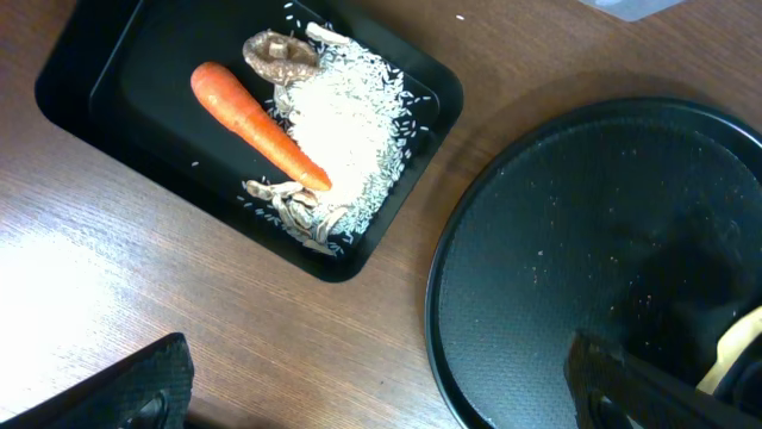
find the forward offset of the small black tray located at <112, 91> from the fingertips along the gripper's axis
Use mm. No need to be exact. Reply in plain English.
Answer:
The small black tray located at <112, 91>: 252 millimeters.
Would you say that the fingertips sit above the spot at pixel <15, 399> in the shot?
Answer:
Yes.
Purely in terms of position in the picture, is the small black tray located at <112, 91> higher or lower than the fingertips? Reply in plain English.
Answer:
The small black tray located at <112, 91> is higher in the picture.
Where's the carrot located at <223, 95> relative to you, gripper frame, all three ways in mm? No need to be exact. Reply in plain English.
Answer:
Roughly 119 millimeters left, 26 millimeters up and 227 millimeters forward.
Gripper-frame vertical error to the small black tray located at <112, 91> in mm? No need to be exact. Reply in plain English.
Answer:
Estimate: 26 millimeters up.
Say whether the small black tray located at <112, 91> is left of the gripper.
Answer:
yes
